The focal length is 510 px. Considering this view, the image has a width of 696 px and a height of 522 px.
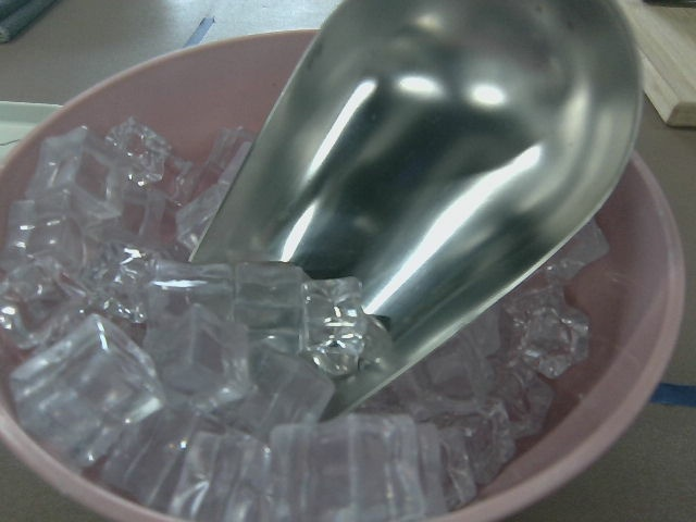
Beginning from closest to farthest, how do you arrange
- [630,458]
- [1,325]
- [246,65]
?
1. [1,325]
2. [630,458]
3. [246,65]

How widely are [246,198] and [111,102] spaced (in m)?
0.07

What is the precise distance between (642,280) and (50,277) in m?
0.17

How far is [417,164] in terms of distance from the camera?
0.520 ft

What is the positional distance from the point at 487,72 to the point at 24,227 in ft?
0.48

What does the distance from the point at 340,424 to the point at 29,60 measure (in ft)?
1.42

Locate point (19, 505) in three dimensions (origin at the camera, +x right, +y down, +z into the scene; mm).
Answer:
(-120, 88, 182)

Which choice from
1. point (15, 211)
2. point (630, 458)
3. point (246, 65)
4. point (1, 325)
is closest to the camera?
point (1, 325)

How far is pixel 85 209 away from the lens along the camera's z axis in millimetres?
166

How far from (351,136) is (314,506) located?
111 mm

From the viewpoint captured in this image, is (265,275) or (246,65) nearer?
(265,275)

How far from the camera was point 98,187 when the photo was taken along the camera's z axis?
0.17 meters

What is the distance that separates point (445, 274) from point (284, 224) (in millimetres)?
58

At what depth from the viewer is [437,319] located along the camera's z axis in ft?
0.49

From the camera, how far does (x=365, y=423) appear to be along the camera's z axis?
0.11 metres

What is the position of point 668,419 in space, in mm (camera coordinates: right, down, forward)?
(130, 63, 205)

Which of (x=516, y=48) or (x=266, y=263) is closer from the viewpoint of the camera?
(x=516, y=48)

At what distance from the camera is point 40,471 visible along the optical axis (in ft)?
0.33

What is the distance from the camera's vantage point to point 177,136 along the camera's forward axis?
21.7cm

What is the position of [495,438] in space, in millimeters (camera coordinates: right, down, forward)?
(43, 51, 148)

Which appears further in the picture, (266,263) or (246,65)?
(246,65)

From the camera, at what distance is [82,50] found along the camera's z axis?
41.1cm

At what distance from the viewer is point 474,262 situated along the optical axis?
15.1cm
